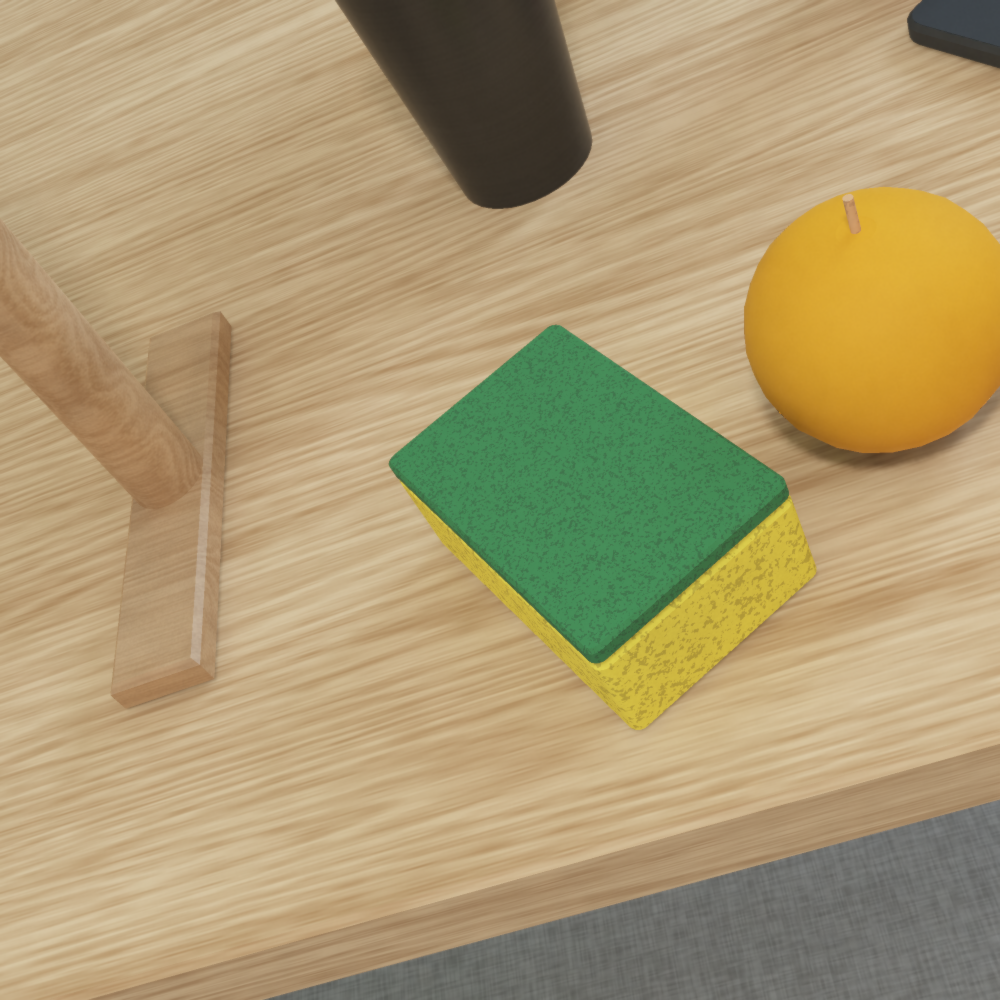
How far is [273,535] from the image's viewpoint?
42.5 centimetres

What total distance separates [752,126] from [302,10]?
28.0 cm

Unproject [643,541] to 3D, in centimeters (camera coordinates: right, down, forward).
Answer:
(3.4, 1.0, 31.7)

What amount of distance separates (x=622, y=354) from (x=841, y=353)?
0.110 metres

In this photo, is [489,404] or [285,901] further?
[489,404]

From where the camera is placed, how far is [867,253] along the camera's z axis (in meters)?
0.314

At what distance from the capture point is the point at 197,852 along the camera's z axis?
1.180 ft

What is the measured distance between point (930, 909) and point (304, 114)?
72.3cm

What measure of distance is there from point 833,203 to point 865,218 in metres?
0.014

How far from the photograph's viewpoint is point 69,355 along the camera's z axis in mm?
389

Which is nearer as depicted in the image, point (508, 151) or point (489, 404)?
point (489, 404)

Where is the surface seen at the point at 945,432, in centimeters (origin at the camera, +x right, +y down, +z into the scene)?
(11.0, -1.7, 33.2)

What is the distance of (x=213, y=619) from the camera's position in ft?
1.332

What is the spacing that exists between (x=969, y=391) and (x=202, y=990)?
24.5 cm

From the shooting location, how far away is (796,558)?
32.9cm

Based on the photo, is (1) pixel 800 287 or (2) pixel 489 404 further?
(2) pixel 489 404

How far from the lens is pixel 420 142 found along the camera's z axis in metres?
0.534

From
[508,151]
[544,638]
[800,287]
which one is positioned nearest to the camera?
[800,287]

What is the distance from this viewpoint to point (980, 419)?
0.349 m

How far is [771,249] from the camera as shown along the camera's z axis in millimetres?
338

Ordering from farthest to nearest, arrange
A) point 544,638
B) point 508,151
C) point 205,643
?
point 508,151
point 205,643
point 544,638

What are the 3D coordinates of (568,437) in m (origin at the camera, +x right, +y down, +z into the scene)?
(0.018, -0.016, 0.347)

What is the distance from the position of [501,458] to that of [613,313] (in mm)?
98
